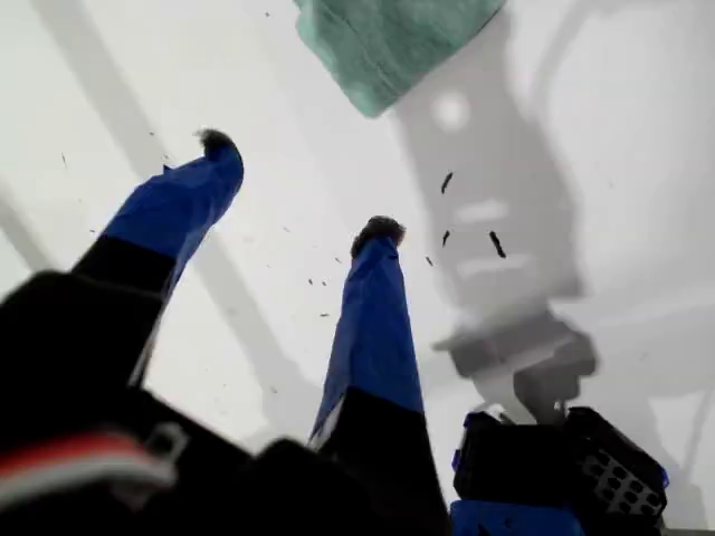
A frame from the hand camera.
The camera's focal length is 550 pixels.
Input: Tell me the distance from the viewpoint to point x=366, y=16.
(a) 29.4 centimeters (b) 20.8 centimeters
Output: (b) 20.8 centimeters
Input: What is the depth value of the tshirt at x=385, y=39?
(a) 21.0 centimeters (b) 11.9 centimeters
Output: (a) 21.0 centimeters
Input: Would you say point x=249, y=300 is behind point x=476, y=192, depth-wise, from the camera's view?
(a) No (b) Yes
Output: (b) Yes
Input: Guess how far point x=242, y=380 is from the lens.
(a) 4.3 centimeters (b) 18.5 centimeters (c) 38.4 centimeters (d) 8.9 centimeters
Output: (c) 38.4 centimeters
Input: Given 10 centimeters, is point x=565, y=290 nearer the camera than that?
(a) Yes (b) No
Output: (b) No
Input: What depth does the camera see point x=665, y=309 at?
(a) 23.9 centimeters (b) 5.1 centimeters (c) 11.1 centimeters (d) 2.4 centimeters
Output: (a) 23.9 centimeters
